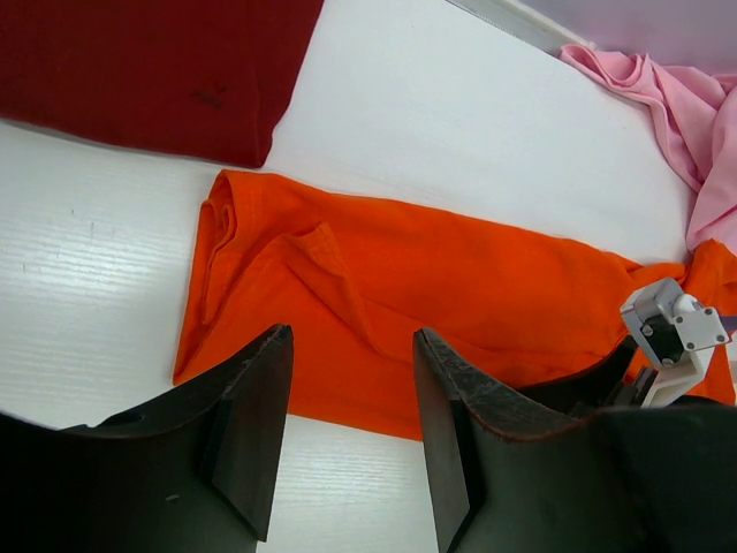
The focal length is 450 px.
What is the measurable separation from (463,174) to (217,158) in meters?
0.201

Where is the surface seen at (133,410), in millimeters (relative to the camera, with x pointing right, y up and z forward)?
(-43, -23, 80)

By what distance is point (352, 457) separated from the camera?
335mm

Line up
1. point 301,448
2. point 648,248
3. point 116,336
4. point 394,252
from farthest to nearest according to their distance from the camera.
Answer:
point 648,248
point 394,252
point 301,448
point 116,336

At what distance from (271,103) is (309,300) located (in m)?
0.137

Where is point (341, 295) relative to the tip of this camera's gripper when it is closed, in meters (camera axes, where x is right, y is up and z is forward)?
(-0.015, 0.008, 0.162)

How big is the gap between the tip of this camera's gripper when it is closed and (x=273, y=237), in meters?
0.167

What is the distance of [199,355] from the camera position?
0.281 m

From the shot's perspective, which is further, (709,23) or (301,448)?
(709,23)

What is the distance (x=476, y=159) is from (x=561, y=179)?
0.101 metres

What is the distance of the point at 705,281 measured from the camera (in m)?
0.481

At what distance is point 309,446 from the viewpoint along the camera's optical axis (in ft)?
1.057

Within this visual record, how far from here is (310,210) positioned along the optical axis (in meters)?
0.313

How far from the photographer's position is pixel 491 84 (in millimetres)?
397

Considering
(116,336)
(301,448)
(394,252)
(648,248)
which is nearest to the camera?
(116,336)

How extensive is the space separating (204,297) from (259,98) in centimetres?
13.5

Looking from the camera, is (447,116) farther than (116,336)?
Yes

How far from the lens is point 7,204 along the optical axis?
252 millimetres

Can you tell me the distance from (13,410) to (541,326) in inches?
15.31

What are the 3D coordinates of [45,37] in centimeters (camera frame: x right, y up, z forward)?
(-17.5, 13.1, 23.9)

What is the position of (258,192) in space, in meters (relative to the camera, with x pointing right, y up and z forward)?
(-0.071, 0.057, 0.283)

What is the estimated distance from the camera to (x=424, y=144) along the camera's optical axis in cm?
36.7

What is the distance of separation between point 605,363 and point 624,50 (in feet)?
1.134

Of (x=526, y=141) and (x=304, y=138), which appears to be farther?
(x=526, y=141)

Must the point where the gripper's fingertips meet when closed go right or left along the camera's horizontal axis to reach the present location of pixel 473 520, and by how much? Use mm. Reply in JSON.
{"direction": "right", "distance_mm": 22}

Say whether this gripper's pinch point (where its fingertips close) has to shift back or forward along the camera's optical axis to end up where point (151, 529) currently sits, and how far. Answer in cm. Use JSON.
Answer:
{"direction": "back", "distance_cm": 8.9}

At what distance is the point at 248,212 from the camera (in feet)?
0.911
